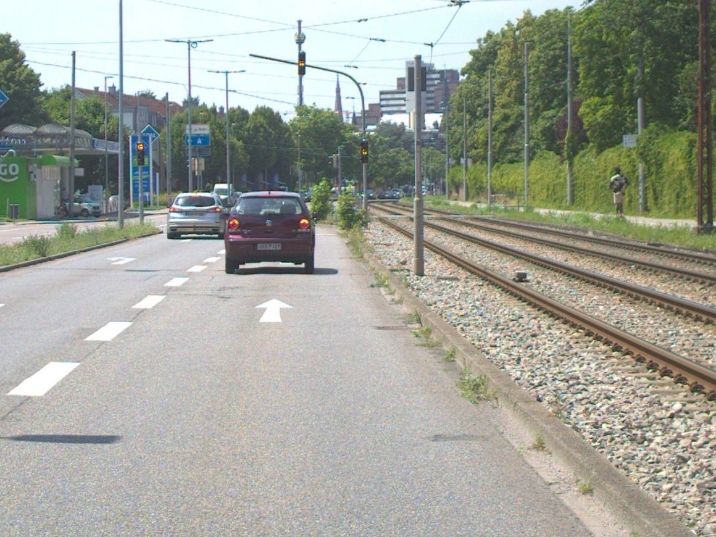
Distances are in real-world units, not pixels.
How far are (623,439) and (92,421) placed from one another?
11.2 feet

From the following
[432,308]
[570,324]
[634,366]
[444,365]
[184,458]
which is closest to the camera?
[184,458]

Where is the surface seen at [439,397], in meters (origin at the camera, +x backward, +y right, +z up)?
(-14.99, 0.57, -0.91)

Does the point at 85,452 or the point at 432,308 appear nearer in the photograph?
the point at 85,452

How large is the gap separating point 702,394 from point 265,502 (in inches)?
215

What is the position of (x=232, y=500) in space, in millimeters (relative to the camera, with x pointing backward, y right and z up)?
(-9982, -593, -1086)

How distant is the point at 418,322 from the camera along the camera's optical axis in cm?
2372

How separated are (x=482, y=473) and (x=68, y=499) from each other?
2.24 meters

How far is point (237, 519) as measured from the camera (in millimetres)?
9387

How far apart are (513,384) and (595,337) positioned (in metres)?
4.98

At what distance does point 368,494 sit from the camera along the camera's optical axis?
10290mm

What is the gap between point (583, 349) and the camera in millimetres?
18522

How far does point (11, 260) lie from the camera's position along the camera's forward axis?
127ft

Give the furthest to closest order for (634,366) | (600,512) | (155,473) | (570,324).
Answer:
(570,324)
(634,366)
(155,473)
(600,512)

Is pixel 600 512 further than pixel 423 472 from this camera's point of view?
No

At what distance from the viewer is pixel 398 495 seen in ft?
33.6

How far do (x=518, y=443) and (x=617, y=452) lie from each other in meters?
0.96

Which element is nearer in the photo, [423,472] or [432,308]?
[423,472]

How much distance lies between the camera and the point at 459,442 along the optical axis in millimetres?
12297

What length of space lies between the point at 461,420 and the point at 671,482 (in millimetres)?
3231

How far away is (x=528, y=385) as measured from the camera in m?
14.9

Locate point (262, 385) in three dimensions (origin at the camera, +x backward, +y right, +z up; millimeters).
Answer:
(-15880, -720, -872)

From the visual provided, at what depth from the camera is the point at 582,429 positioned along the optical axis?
40.1ft
